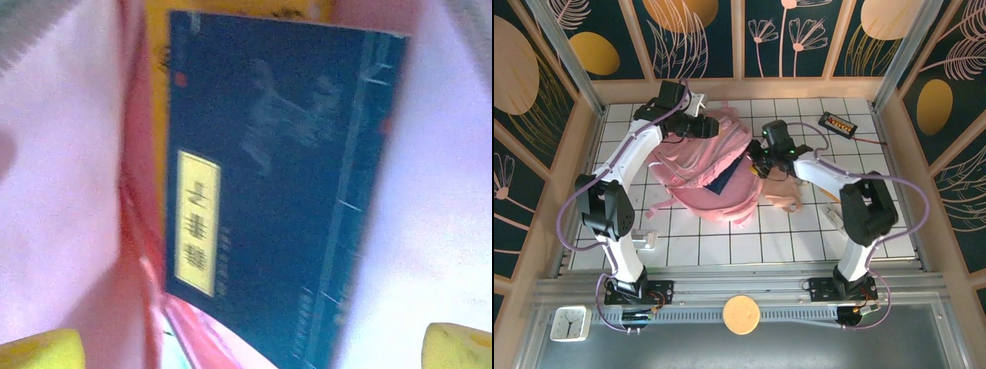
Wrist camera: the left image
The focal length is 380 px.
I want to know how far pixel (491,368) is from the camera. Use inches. 2.6 inches.
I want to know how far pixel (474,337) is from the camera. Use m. Approximately 0.080 metres.
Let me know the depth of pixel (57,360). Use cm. The camera is 8.0 centimetres from pixel (57,360).
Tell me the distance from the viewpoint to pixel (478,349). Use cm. That's 7.3 centimetres.
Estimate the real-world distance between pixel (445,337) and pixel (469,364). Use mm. The distance is about 9 millimetres.
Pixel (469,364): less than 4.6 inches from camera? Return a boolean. true
